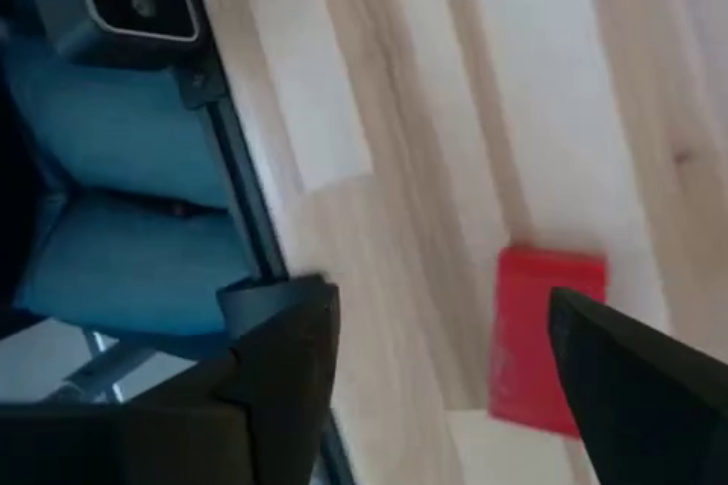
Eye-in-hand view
Prompt: Could you estimate how far the red block located at column 527, row 399 is from the fingertips of the gripper? Use cm. No need to be exact.
Response: 7

